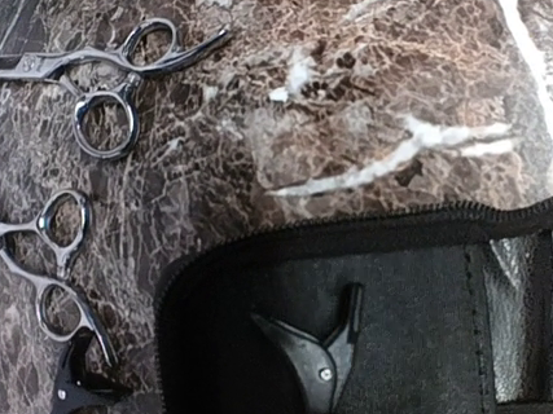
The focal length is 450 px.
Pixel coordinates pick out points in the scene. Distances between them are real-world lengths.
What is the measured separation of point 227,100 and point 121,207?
0.05 metres

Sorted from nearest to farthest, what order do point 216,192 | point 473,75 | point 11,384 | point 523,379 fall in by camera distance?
point 523,379, point 473,75, point 216,192, point 11,384

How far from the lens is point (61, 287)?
151 millimetres

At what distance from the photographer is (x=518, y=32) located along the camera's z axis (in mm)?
113

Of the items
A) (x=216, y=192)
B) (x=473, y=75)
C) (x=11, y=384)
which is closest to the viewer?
(x=473, y=75)

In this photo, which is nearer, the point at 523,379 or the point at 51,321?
the point at 523,379

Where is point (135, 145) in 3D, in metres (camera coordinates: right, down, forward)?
(-0.050, -0.021, 0.150)

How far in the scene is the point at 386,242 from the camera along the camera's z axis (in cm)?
10.9

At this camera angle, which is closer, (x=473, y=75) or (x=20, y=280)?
(x=473, y=75)

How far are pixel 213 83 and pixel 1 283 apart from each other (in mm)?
125

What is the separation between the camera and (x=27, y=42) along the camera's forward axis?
18.5 cm

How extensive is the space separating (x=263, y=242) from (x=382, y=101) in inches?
2.08

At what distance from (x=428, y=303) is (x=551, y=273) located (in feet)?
0.11

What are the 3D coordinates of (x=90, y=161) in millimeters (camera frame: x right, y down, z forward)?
(-70, -17, 157)

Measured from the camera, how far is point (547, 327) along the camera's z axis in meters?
0.09

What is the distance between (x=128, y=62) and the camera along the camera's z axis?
151 millimetres

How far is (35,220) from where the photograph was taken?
15.3cm

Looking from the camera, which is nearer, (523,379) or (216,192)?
(523,379)

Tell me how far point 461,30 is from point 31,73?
17.1 centimetres

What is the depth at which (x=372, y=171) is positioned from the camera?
122 millimetres

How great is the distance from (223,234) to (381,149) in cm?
5.3

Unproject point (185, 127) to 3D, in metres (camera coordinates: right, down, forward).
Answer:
(-0.030, -0.026, 0.144)

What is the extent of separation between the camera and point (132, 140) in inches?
5.81
